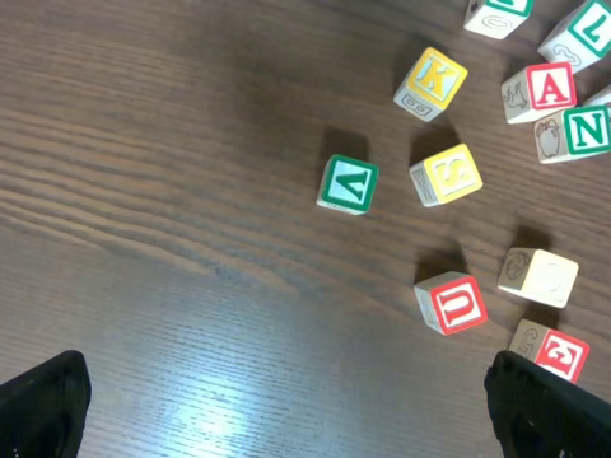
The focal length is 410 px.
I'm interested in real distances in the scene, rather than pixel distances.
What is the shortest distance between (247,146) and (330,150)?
0.058 m

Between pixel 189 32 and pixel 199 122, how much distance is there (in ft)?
0.212

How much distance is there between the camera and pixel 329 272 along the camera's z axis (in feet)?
0.942

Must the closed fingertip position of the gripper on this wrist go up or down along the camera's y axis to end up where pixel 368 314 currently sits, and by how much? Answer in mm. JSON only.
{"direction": "down", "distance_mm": 25}

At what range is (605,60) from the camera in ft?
0.996

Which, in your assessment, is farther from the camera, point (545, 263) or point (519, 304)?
point (519, 304)

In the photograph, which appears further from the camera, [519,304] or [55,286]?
[519,304]

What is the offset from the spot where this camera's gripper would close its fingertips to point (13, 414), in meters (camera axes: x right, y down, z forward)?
(-0.045, -0.002, -0.027)

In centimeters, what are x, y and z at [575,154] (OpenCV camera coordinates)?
(17.1, -4.7, 27.0)

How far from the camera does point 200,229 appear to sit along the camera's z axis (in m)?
0.282

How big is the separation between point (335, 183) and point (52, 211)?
19.4 cm

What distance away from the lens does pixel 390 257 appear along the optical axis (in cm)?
29.0

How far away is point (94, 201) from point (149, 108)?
7.5 centimetres

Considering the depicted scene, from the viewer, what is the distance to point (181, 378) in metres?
0.278

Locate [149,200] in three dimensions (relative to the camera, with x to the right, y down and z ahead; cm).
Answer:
(-10.8, -2.0, 28.0)

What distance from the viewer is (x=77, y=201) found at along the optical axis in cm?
27.6

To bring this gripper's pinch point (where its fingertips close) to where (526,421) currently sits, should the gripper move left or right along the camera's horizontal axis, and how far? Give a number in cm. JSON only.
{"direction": "right", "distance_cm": 5.1}

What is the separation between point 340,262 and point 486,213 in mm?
109

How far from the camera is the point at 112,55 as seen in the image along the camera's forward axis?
28.1cm

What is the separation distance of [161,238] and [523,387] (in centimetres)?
24.2

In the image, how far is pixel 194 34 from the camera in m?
0.285

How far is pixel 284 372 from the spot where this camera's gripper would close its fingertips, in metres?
0.199

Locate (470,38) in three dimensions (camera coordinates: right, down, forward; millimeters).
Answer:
(117, -135, 299)

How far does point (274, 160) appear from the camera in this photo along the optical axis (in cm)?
28.7
